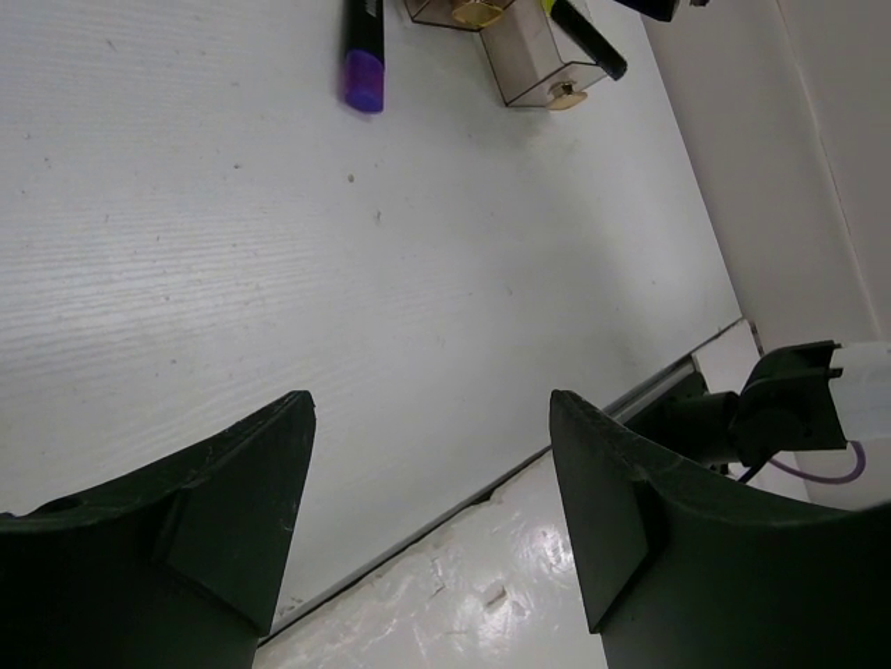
Along the gripper's forward direction, how far do the fingertips have left to the purple-capped highlighter at x=364, y=66 in cm? Return JSON.
Answer: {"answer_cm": 26.1}
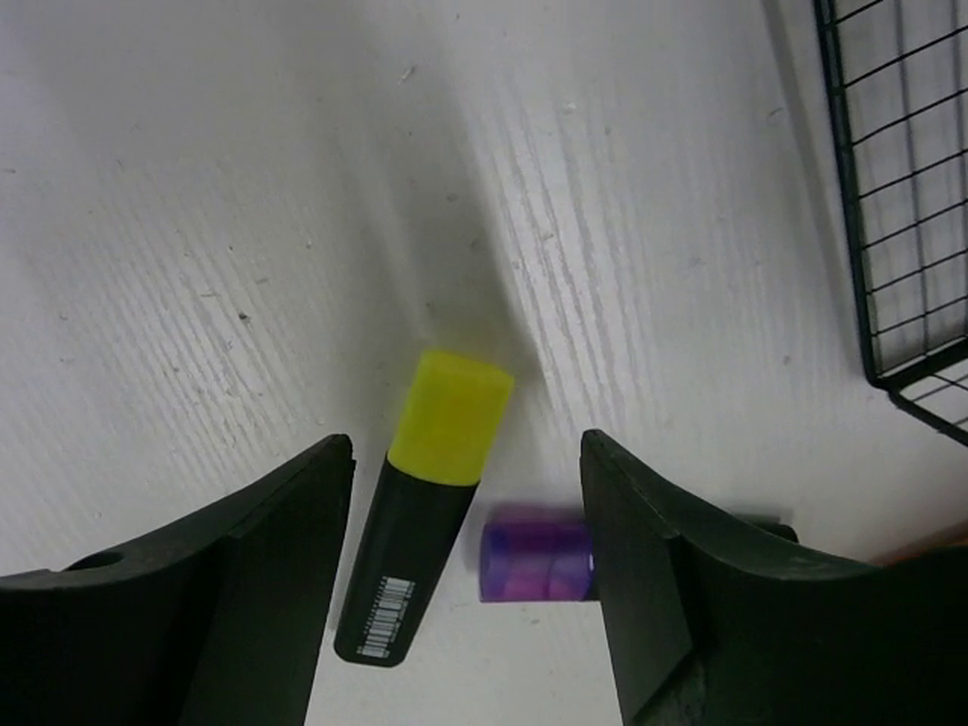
Along the gripper's forward direction, how far do the fingertips have left to the yellow-capped black highlighter at x=459, y=397 in cm? Return JSON.
Answer: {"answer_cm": 1.2}
